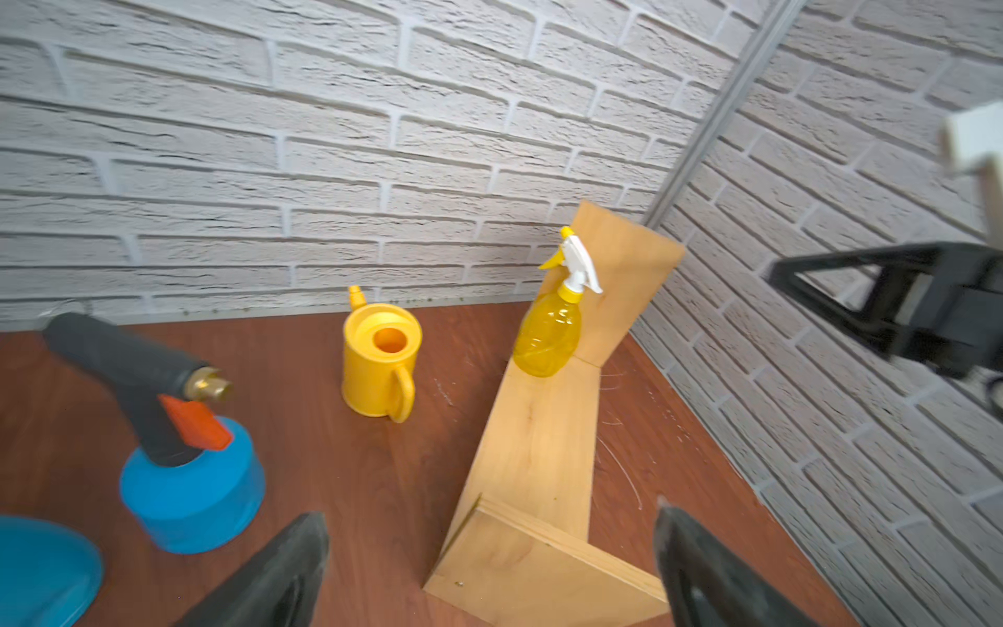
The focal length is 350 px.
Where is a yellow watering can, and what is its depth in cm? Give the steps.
Location: (381, 327)
Edges: (372, 416), (386, 304)
Span in pixels = √((386 − 372)² + (416 − 304)²) = 113 px
True span ≈ 14.7 cm
Distance from the camera = focal length × true span ÷ span in pixels = 350 × 14.7 ÷ 113 = 45.5 cm
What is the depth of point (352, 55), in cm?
40.8
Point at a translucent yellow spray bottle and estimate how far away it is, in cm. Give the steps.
Location: (551, 323)
Edges: (528, 373), (585, 248)
Span in pixels = √((585 − 528)² + (373 − 248)²) = 137 px
True span ≈ 19.2 cm
Distance from the camera = focal length × true span ÷ span in pixels = 350 × 19.2 ÷ 137 = 49.1 cm
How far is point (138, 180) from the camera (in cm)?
41.1
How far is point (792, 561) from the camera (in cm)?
54.1
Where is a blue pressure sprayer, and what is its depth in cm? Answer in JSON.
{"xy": [193, 475], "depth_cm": 29.2}
